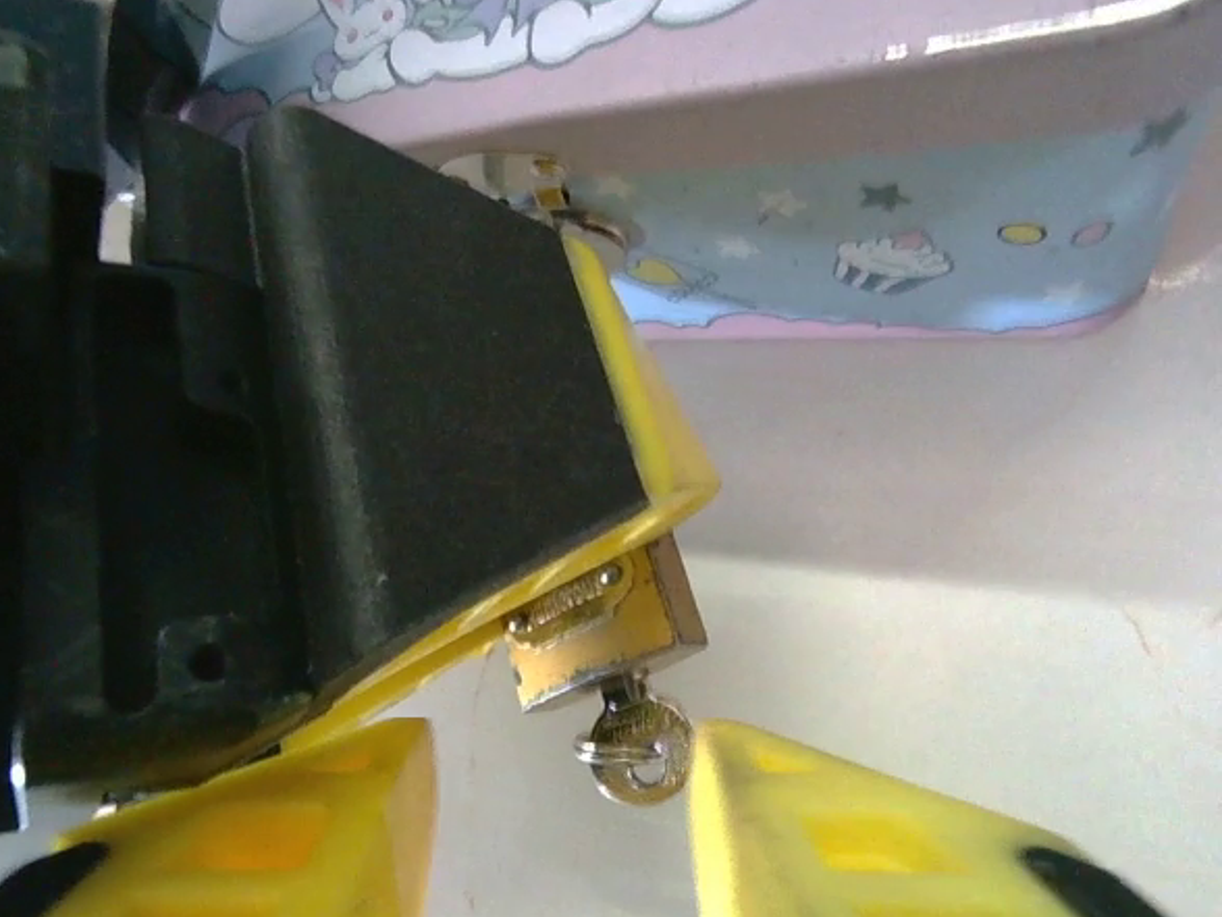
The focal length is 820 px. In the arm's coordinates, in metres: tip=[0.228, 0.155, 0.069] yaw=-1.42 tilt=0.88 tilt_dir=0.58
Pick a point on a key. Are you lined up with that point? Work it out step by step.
Key: at (634, 755)
Where the gripper would land if lowered vertically: (625, 756)
Error right in the image ≈ 0.001 m
Error up in the image ≈ 0.000 m
Image right, in the arm's axes = (cos(yaw), sin(yaw)) = (cos(-1.42), sin(-1.42)) = (0.150, -0.989)
Image up, in the arm's axes = (-sin(yaw), cos(yaw)) = (0.989, 0.150)
Move = error right × image right + error up × image up = 0.001 × (0.150, -0.989) + 0.000 × (0.989, 0.150) = (0.000, -0.001) m
Target = tip + move = (0.228, 0.155) + (0.000, -0.001) = (0.228, 0.154) m
Length of the move = √(0.000² + (-0.001)²) = 0.001 m
Lined up (within 0.02 m)? 0.001 < 0.02, so yes
